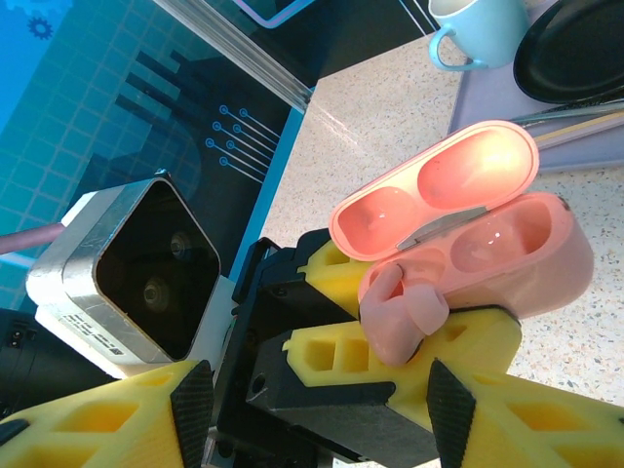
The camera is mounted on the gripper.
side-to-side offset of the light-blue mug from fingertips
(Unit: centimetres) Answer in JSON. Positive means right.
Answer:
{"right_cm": 18.5}
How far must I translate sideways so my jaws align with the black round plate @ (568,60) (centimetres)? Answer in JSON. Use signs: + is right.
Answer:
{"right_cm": 25.6}
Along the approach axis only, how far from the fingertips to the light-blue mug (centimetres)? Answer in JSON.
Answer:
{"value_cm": 39.4}
